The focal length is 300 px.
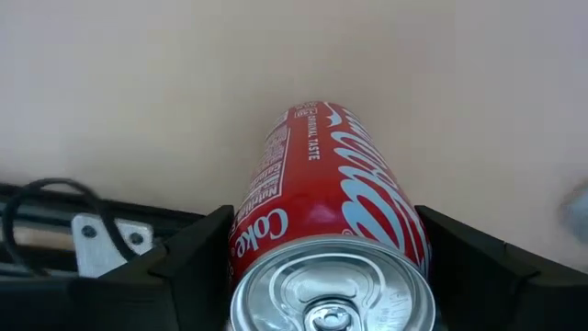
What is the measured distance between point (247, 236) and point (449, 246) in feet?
0.18

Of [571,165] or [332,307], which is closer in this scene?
[332,307]

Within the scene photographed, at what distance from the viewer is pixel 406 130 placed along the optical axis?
0.19 m

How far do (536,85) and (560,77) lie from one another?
0.01m

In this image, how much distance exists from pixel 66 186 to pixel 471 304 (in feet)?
0.71

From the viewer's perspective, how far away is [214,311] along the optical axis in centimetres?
8.3

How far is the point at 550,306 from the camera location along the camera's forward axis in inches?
2.11

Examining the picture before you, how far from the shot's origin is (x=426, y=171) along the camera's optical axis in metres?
0.20

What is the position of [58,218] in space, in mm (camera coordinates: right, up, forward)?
(-132, -28, 163)

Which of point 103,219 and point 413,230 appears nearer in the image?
point 413,230

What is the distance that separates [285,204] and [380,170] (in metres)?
0.04

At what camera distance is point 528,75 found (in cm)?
17.7

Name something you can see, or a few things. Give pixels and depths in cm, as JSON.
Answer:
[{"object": "red cola can", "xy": [327, 229], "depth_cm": 7.4}]

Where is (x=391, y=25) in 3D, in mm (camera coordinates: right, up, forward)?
(52, 78, 161)

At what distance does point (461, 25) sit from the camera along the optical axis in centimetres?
16.3

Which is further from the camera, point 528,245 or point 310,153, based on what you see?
point 528,245

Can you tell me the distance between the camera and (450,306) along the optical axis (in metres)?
0.08

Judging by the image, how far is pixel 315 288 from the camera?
76 millimetres
